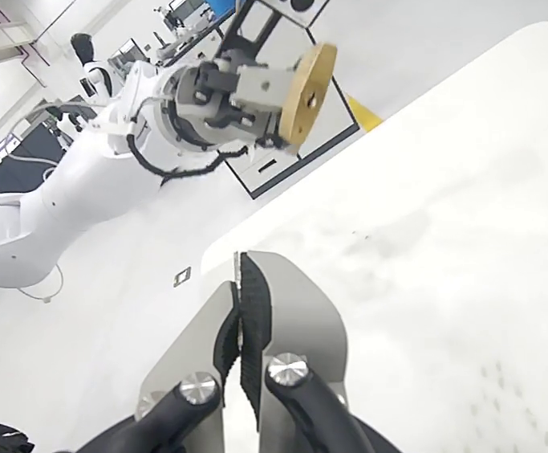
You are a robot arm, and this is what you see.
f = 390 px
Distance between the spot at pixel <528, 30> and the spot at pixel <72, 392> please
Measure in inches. 89.2
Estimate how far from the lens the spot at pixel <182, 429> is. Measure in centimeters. 7.4
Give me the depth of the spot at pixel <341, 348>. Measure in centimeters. 9.2
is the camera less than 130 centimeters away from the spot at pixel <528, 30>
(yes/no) yes
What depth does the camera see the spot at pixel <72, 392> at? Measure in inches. 74.6
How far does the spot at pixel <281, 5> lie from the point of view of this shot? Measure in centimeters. 30.3
